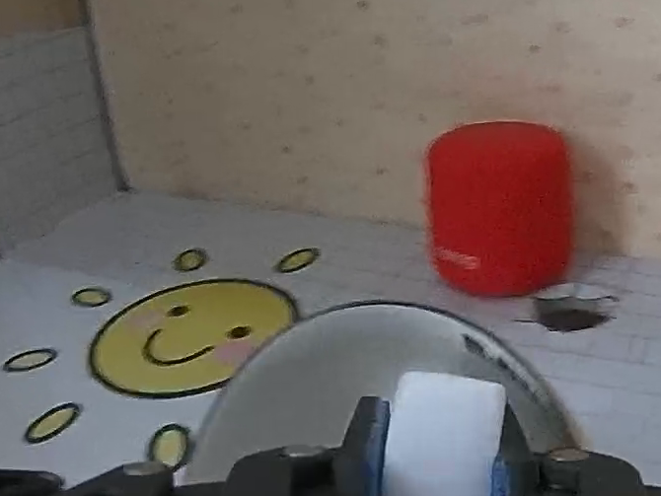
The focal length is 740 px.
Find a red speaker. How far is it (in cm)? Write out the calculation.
Position in the image: (497, 177)
Edges: (429, 213), (571, 205)
Span in pixels = √((571 - 429)² + (213 - 205)²) = 142 px
Physical span ≈ 7.7 cm
Depth = focal length × physical span / span in pixels = 740 × 7.7 / 142 = 40.1 cm
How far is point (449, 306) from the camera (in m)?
0.403
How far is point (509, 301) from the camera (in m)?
0.399
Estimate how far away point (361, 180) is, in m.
0.507
